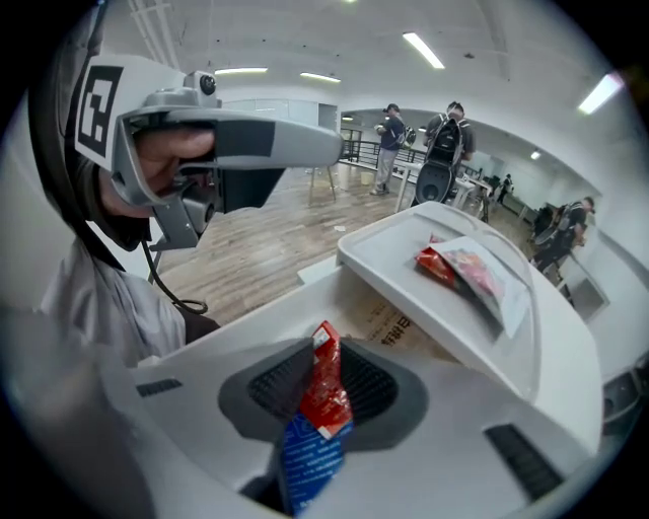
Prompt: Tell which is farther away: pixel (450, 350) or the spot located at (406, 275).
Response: The spot located at (406, 275).

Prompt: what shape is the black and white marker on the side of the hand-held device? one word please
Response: square

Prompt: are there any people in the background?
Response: yes, there are a few

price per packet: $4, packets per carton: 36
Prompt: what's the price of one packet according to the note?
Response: one packet costs $4.

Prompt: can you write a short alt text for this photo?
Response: a fisheye view of a hand holding a gripper device near a white tray with snack-like packets, with people in the room behind.

